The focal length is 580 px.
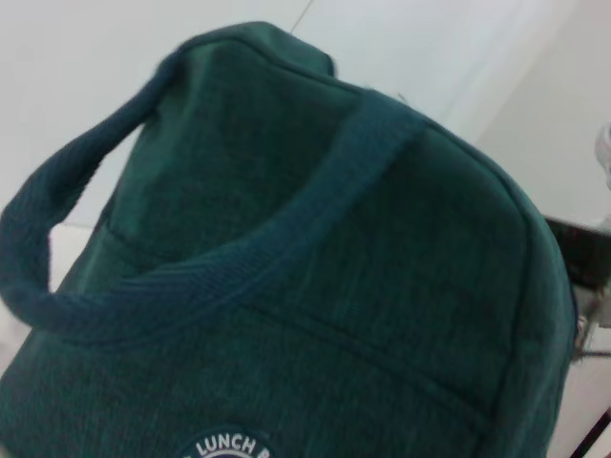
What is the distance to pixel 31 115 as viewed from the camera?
0.417 metres

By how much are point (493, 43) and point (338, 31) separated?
57.7 centimetres

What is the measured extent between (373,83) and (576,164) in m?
0.854

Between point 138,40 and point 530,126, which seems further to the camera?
point 530,126

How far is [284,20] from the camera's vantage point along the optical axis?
565 millimetres

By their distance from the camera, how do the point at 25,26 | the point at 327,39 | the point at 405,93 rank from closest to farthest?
1. the point at 25,26
2. the point at 327,39
3. the point at 405,93

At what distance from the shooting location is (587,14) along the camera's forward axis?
1434 millimetres

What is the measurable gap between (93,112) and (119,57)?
0.156 feet

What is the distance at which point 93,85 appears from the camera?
441mm

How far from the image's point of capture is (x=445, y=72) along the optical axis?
99.4 centimetres

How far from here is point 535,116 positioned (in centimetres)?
146.2

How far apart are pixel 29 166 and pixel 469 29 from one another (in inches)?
30.08

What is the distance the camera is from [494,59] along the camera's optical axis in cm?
118.1

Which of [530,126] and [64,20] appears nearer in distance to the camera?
[64,20]

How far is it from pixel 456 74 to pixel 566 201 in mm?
570

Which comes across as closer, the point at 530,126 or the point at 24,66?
the point at 24,66

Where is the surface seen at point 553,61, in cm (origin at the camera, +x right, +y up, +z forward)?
(62.8, 42.2, 145.4)

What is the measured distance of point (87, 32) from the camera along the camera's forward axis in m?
0.410

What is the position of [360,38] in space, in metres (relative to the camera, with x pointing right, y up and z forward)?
(0.073, 0.232, 0.700)

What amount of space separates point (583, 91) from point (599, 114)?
67 mm

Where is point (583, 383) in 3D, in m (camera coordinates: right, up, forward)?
(0.684, -0.365, 1.414)

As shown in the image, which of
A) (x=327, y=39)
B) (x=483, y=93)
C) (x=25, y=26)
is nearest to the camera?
(x=25, y=26)

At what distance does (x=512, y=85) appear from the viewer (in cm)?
143.6
